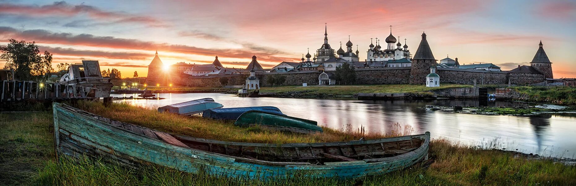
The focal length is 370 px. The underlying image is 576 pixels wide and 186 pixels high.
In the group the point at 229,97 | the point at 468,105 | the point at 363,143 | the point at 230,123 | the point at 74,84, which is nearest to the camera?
the point at 363,143

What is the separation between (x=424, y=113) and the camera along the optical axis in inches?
1144

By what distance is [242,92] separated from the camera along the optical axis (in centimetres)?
6469

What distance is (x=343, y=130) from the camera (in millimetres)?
16453

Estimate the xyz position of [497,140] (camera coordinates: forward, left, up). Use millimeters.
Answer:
(15414, -8813, -1984)

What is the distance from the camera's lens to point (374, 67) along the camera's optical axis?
3019 inches

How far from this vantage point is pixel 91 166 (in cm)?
551

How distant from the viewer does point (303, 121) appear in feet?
45.4

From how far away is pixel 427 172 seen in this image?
7648mm

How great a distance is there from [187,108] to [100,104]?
13.3ft

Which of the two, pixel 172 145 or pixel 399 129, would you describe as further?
pixel 399 129

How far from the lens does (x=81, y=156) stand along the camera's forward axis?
5688 mm

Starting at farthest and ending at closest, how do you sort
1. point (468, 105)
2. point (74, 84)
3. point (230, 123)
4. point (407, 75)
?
point (407, 75), point (468, 105), point (74, 84), point (230, 123)

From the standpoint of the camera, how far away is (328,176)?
223 inches

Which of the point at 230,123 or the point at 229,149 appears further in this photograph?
the point at 230,123

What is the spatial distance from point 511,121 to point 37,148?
927 inches

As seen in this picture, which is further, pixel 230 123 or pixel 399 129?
pixel 399 129

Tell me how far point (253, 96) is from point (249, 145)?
54084 millimetres

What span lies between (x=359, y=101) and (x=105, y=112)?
3618 cm

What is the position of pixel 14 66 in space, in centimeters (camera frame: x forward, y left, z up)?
(4562, 3402, 329)

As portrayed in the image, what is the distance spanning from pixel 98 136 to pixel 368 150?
5.15 meters

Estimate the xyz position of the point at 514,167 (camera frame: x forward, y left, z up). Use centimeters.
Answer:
(891, -550, -180)

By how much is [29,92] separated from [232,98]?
127ft
